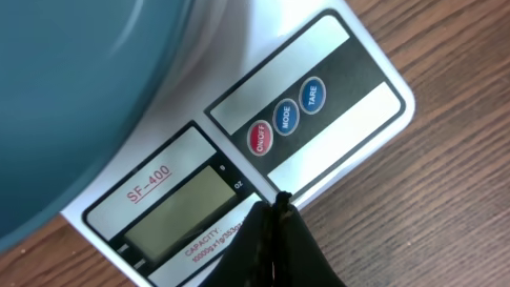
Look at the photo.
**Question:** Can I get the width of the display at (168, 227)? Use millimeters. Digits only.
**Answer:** 22

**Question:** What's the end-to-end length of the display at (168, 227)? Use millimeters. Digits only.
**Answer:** 50

